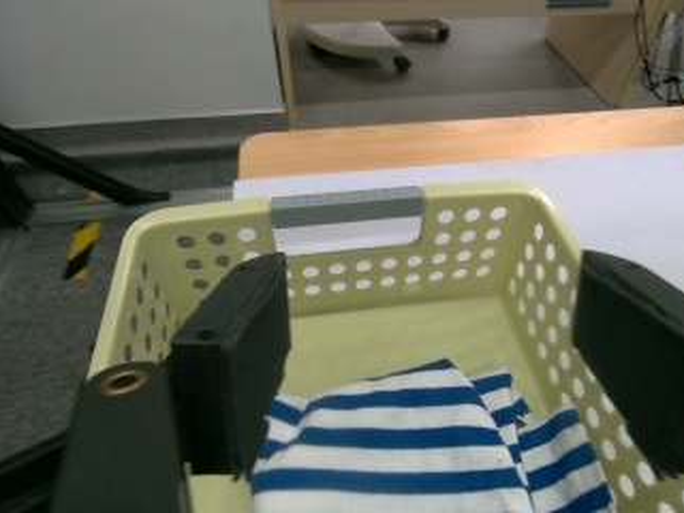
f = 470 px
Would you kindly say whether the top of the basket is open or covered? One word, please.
Open
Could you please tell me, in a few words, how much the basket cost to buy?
Can't tell from the photo.
From where this photo was taken, how far away is the spot at pixel 142,223? Report lengths in centimetres.
23.0
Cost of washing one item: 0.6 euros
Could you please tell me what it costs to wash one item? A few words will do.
0.6 euros
Does the point at 400,449 fall at a range of less than 10cm from the camera? Write 1 for yes and 0 for no.
0
Please tell me the depth of the spot at pixel 308,456 as seen from the camera. Report lengths in centimetres.
20.3
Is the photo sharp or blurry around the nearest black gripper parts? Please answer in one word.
Blurry
